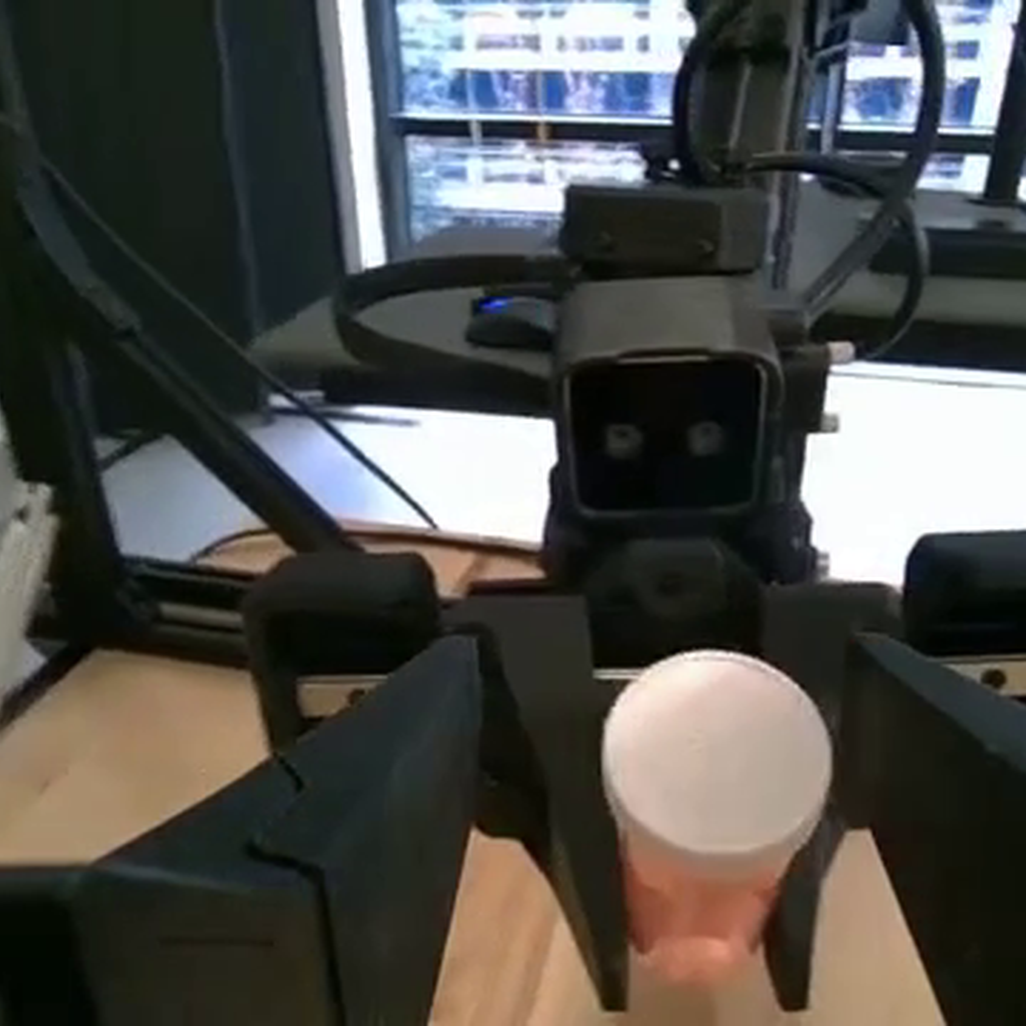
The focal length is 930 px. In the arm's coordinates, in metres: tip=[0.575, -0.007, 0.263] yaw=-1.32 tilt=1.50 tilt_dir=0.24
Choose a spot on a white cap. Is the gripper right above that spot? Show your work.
White cap: pixel (713, 736)
Going straight down, the gripper lands at: (677, 676)
Error right in the image ≈ 0.004 m
Error up in the image ≈ -0.006 m
Image right, in the arm's axes = (cos(yaw), sin(yaw)) = (cos(-1.32), sin(-1.32)) = (0.248, -0.969)
Image up, in the arm's axes = (-sin(yaw), cos(yaw)) = (0.969, 0.248)
Move = error right * image right + error up * image up = 0.004 * (0.248, -0.969) + (-0.006) * (0.969, 0.248) = (-0.005, -0.005) m
Goal = tip + move = (0.575, -0.007) + (-0.005, -0.005) = (0.570, -0.012) m
Distance to move = sqrt((-0.005)^2 + (-0.005)^2) = 0.007 m
Lined up (within 0.02 m)? 0.007 < 0.02, so yes
